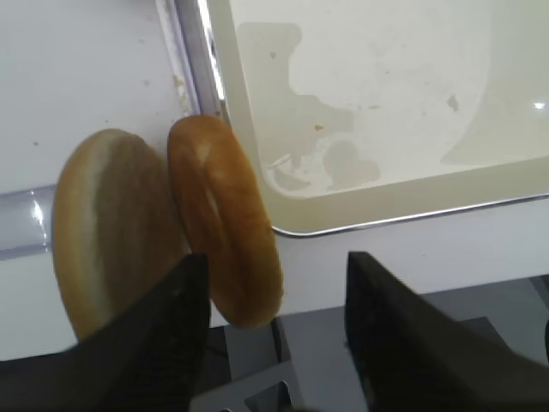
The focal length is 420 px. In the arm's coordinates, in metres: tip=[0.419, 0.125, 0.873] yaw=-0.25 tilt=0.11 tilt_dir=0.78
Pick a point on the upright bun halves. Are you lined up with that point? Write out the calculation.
Upright bun halves: pixel (225, 219)
Where the gripper would land: (275, 259)
Gap right in the image ≈ -0.017 m
Gap up in the image ≈ 0.012 m
Image right, in the arm's axes = (cos(yaw), sin(yaw)) = (cos(-0.25), sin(-0.25)) = (0.969, -0.247)
Image up, in the arm's axes = (-sin(yaw), cos(yaw)) = (0.247, 0.969)
Move = gap right × image right + gap up × image up = -0.017 × (0.969, -0.247) + 0.012 × (0.247, 0.969) = (-0.014, 0.016) m
Goal = tip + move = (0.419, 0.125) + (-0.014, 0.016) = (0.405, 0.141) m
Length of the move = √((-0.014)² + 0.016²) = 0.021 m
Lined up (within 0.02 m)? 0.021 ≥ 0.02, so no
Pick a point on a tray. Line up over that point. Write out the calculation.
Tray: pixel (377, 210)
Where the gripper would land: (275, 259)
Gap right in the image ≈ 0.053 m
Gap up in the image ≈ -0.007 m, ignoring height (the point only appears above the landing spot because of the viewpoint)
Image right, in the arm's axes = (cos(yaw), sin(yaw)) = (cos(-0.25), sin(-0.25)) = (0.969, -0.247)
Image up, in the arm's axes = (-sin(yaw), cos(yaw)) = (0.247, 0.969)
Move = gap right × image right + gap up × image up = 0.053 × (0.969, -0.247) + (-0.007) × (0.247, 0.969) = (0.050, -0.020) m
Goal = tip + move = (0.419, 0.125) + (0.050, -0.020) = (0.469, 0.105) m
Length of the move = √(0.050² + (-0.020)²) = 0.054 m
Lined up before moving (within 0.02 m)? 0.054 ≥ 0.02, so no
